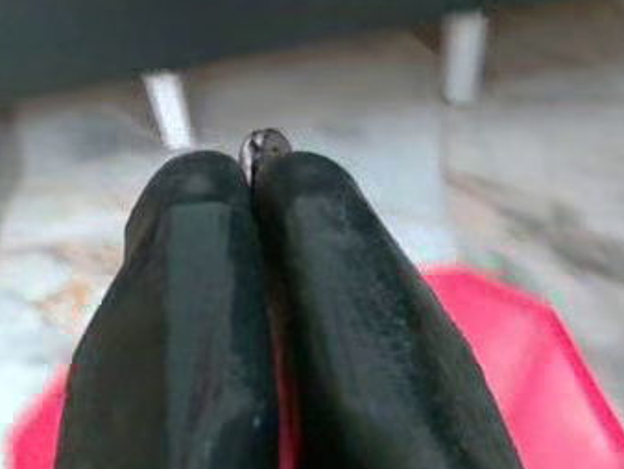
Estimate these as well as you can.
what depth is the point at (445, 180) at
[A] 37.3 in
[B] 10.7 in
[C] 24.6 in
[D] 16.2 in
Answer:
[A] 37.3 in
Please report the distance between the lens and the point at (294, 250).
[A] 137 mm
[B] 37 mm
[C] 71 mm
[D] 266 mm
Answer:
[C] 71 mm
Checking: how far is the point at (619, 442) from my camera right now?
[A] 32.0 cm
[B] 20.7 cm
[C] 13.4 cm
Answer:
[A] 32.0 cm
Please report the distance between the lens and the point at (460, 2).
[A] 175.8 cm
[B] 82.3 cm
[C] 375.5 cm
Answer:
[B] 82.3 cm
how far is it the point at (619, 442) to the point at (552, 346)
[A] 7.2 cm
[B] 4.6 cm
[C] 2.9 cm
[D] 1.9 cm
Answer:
[B] 4.6 cm
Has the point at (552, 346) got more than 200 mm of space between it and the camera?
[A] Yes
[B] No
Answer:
[A] Yes
